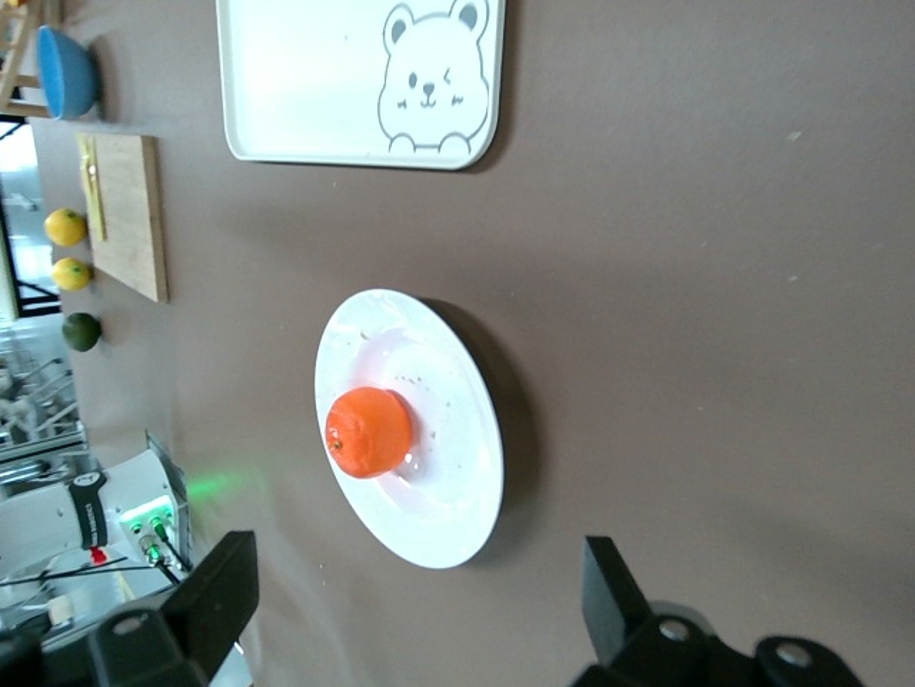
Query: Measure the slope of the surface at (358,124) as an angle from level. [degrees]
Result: 1 deg
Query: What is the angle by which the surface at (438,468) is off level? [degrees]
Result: 1 deg
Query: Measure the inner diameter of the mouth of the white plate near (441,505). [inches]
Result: 8.5 inches
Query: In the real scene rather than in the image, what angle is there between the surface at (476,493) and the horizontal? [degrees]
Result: 24 deg
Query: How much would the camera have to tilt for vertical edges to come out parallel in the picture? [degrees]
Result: 44 deg
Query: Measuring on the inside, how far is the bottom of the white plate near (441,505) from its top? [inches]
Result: 1.1 inches
